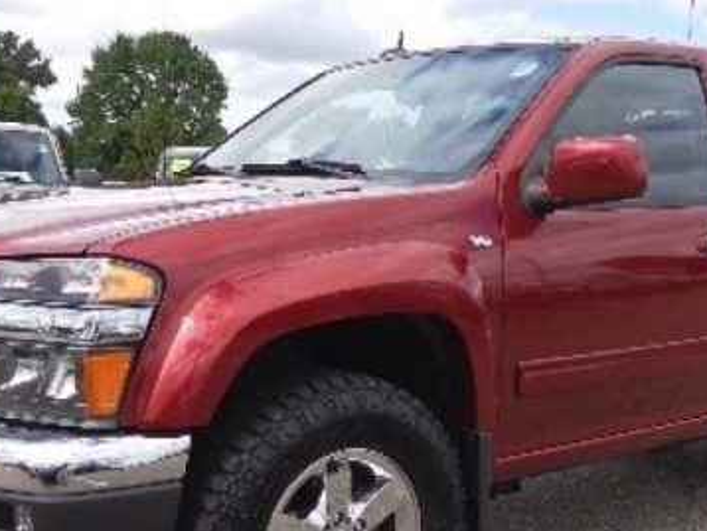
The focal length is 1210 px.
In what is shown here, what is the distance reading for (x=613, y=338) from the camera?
3.68 meters

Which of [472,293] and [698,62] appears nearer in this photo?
[472,293]

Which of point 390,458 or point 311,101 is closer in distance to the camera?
point 390,458

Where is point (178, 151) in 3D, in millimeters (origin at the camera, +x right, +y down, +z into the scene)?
(-2570, -1671, 18122)

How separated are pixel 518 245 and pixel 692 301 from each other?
2.76 feet

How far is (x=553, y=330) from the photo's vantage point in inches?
138

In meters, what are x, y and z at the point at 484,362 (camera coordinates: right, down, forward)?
(0.36, 0.27, 3.31)

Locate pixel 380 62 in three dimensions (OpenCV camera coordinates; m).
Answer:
(0.10, -0.73, 4.46)

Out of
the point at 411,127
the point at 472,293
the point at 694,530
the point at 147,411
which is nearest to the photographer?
the point at 147,411

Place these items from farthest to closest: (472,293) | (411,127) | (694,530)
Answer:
1. (694,530)
2. (411,127)
3. (472,293)

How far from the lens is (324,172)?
375 centimetres

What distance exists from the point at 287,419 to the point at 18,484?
2.11 ft

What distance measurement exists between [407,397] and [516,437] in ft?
1.65

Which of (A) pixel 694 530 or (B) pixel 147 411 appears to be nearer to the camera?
(B) pixel 147 411

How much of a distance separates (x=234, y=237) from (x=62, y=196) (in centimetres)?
83

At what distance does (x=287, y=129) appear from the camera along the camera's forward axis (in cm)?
431

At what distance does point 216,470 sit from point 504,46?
6.20 ft

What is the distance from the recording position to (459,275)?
3.23 metres

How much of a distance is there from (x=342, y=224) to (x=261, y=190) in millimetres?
419

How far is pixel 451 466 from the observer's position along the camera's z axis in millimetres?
3208

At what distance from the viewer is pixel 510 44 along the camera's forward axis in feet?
13.3

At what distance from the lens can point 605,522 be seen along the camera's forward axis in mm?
4831

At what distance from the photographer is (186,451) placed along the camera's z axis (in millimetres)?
2732
